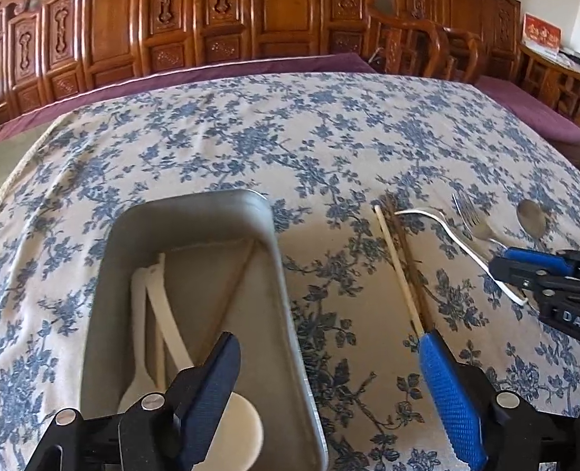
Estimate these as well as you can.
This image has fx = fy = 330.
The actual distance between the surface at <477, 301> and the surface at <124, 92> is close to 117.4 centimeters.
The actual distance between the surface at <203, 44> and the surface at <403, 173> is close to 108.6 centimeters.
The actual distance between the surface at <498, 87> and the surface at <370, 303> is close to 128.4 centimeters.
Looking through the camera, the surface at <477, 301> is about 22.6 centimeters away.
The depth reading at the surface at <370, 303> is 23.1 centimeters.
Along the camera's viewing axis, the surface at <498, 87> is 101.8 centimeters out.
